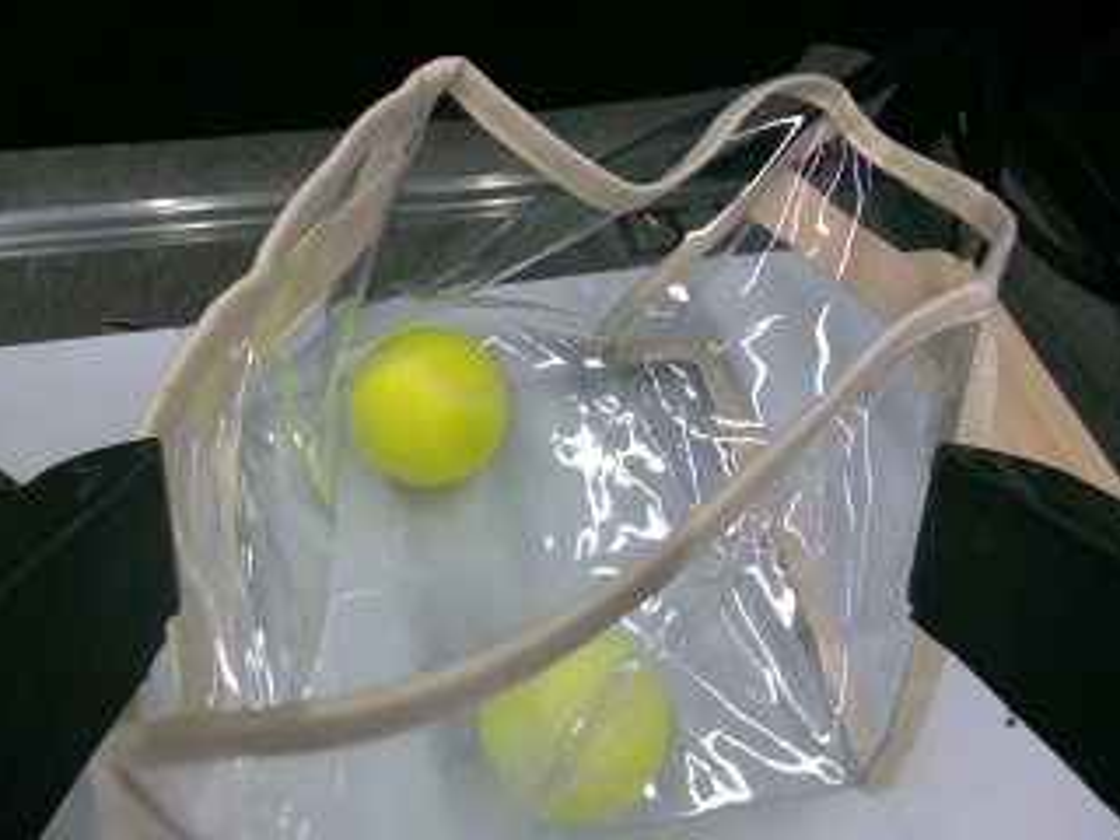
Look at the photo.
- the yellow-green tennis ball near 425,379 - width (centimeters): 6.5
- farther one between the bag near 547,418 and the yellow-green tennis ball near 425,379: bag
